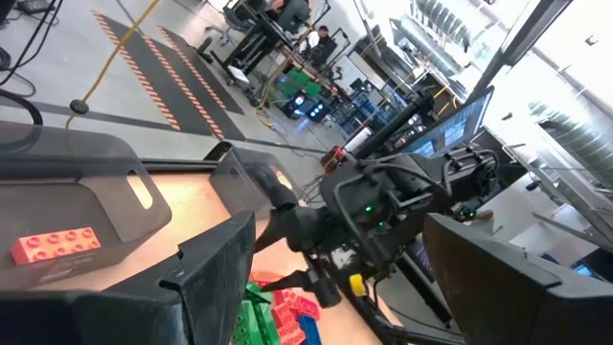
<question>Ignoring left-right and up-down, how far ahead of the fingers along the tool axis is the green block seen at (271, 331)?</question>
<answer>9.1 inches</answer>
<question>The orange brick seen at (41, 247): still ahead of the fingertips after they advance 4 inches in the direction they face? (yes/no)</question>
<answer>Yes</answer>
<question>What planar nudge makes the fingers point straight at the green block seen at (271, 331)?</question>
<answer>Left by 2.5 inches and down by 11.5 inches</answer>
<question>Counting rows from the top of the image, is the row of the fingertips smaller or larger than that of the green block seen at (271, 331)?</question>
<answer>Smaller</answer>
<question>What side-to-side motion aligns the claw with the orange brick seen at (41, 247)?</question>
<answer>Left by 10.6 inches</answer>
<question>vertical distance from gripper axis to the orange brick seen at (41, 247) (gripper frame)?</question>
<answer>Down by 4.4 inches</answer>
